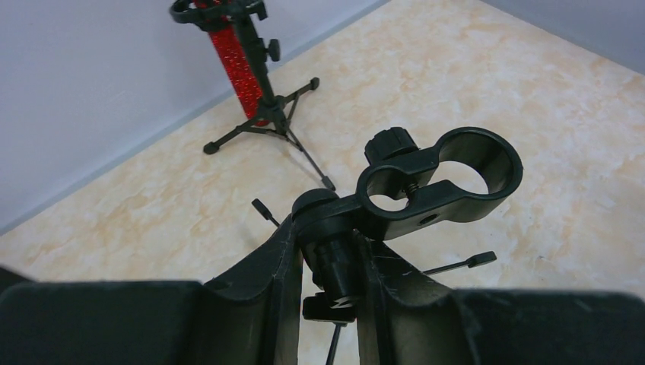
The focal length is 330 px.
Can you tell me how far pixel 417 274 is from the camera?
84mm

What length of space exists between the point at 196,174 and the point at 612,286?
1.615 feet

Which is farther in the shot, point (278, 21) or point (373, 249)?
point (278, 21)

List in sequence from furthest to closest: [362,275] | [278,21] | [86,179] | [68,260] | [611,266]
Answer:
[278,21]
[86,179]
[68,260]
[611,266]
[362,275]

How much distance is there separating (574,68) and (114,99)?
654 mm

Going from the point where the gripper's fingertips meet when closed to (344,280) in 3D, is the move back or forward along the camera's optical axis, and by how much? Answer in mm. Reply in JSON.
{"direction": "back", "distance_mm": 44}

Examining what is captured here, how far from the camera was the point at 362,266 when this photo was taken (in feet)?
0.321

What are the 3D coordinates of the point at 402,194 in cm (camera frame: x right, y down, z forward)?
(2.6, 0.4, 11.6)

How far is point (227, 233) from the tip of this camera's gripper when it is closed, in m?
0.283

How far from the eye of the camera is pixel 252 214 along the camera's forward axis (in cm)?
40.9

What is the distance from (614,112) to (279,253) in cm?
51.2

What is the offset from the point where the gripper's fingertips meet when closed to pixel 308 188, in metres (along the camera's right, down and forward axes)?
(-0.025, -0.012, 0.270)

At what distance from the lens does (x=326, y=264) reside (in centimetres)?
10.7

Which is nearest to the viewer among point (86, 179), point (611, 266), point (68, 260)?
point (611, 266)

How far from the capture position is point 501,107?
1.458ft

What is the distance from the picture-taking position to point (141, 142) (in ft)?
1.682

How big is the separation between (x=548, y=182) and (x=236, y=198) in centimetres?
37.9

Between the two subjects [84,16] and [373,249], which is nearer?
[373,249]

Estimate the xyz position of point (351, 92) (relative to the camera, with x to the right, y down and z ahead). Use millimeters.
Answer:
(36, -136, 496)

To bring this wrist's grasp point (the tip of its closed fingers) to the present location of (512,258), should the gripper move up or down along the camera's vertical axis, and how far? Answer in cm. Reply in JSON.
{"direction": "down", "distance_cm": 6.0}

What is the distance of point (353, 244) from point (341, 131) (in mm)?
360

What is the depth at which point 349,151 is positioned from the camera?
440 millimetres

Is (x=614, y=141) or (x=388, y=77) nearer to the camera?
(x=614, y=141)

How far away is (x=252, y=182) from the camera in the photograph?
17.12 inches

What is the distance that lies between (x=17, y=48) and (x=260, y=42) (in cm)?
27.5

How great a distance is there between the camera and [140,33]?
422 millimetres

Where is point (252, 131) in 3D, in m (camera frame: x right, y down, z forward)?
(-0.101, -0.069, 0.444)
